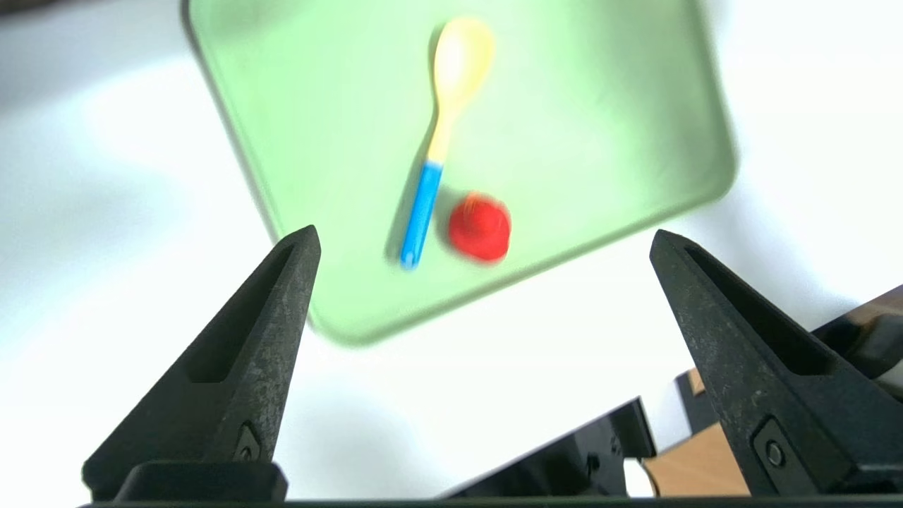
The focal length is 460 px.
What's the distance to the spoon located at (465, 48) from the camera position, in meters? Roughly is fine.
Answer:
About 0.34 meters.
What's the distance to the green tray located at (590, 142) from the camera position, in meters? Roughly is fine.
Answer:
About 0.38 meters.
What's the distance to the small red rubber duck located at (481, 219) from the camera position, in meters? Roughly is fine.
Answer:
About 0.32 meters.
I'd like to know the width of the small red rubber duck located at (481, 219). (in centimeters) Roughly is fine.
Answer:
About 4 centimeters.
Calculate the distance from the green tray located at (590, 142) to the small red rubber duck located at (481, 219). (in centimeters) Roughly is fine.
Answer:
About 13 centimeters.
